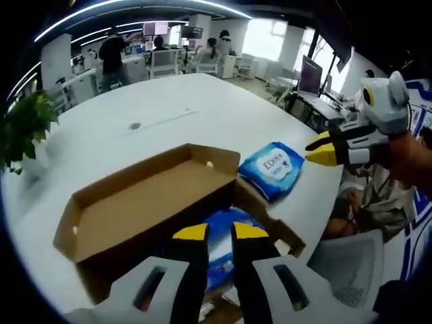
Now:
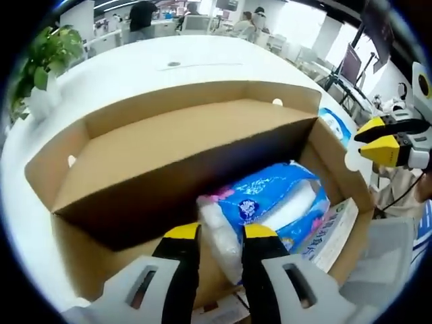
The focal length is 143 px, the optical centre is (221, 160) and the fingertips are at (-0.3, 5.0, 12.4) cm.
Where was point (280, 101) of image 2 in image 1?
[211, 163]
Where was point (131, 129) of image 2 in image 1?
[110, 201]
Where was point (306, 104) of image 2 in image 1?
[228, 167]
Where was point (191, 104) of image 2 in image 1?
[147, 176]
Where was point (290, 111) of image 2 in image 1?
[217, 174]
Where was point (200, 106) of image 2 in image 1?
[155, 175]
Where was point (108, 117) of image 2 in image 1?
[92, 193]
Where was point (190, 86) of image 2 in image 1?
[144, 161]
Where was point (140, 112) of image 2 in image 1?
[113, 187]
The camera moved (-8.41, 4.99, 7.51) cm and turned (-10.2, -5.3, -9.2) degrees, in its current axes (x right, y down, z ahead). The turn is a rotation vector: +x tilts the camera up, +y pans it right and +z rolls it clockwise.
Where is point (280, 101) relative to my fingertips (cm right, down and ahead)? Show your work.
In image 1: (211, 163)
Lens distortion: too large to triangulate
Depth by eye ≈ 20.2 cm
Right of the camera ≈ 9.5 cm
Down from the camera ≈ -9.5 cm
Offset = (right, down, depth) - fingertips = (9.5, -9.5, 20.2) - (-0.3, 5.0, 12.4) = (9.8, -14.5, 7.8) cm
Between the fingers? no
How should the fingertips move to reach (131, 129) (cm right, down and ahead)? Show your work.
In image 1: (110, 201)
Lens distortion: too large to triangulate
Depth by eye ≈ 14.9 cm
Right of the camera ≈ -11.1 cm
Down from the camera ≈ -3.9 cm
Offset = (right, down, depth) - fingertips = (-11.1, -3.9, 14.9) - (-0.3, 5.0, 12.4) = (-10.8, -8.9, 2.5) cm
Between the fingers? no
